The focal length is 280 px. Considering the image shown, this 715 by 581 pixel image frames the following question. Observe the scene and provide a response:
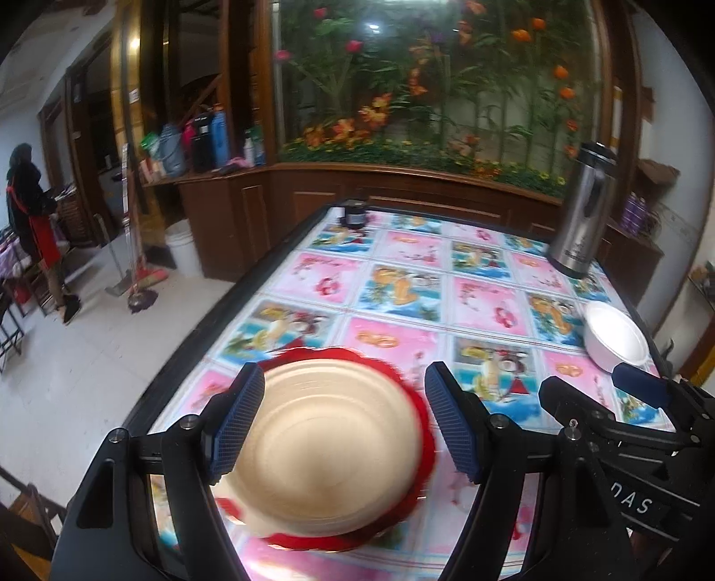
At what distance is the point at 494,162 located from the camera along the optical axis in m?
1.113

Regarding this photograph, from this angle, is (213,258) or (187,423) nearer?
(187,423)

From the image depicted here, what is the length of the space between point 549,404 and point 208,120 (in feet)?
6.329

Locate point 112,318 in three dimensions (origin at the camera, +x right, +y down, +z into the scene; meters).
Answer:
(-1.656, 0.182, 1.452)

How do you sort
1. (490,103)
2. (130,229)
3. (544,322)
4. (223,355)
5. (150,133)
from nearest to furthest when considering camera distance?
(223,355)
(544,322)
(490,103)
(150,133)
(130,229)

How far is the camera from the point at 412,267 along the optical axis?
0.493 meters

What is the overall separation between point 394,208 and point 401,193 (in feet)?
2.126

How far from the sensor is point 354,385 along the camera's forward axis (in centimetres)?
22.1

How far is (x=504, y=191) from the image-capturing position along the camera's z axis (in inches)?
43.85

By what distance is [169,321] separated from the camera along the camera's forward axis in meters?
1.447

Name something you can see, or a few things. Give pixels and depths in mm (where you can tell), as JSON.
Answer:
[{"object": "steel thermos", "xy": [580, 209]}, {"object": "red scalloped plate", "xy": [416, 402]}, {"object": "white bowl", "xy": [614, 337]}, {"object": "small dark jar", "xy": [355, 213], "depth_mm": 603}, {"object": "cream plate", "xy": [321, 451], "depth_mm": 201}, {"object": "table", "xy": [402, 277], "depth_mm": 467}]

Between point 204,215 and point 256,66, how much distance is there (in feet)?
3.059

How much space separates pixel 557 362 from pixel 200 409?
0.474 meters

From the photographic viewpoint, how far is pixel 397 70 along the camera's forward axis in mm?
962

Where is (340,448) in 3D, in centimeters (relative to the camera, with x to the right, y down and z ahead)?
(-0.2, 12.8, 20.1)

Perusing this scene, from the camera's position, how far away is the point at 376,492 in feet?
0.512

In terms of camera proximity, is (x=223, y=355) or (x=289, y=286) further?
(x=289, y=286)

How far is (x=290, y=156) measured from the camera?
4.446 ft
